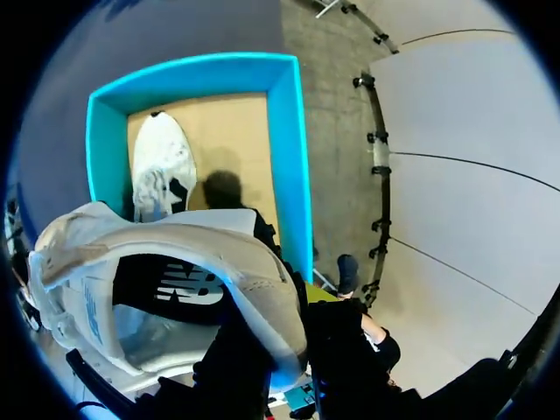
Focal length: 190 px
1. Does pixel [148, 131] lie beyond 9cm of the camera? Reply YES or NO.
YES.
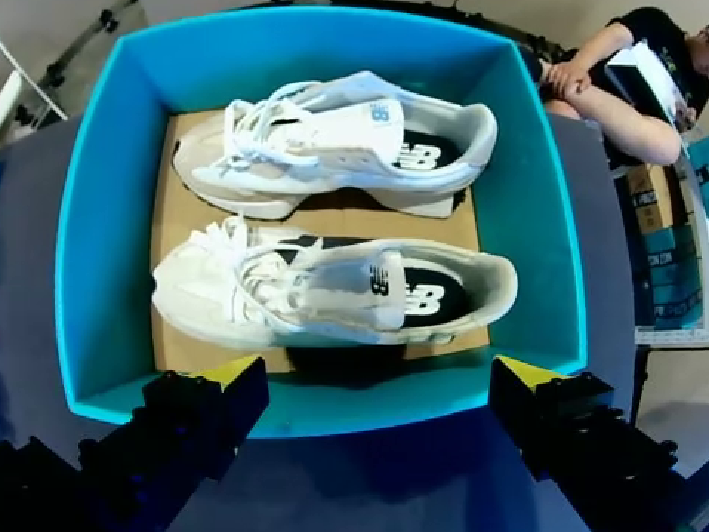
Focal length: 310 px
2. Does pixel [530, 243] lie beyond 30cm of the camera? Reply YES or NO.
NO.
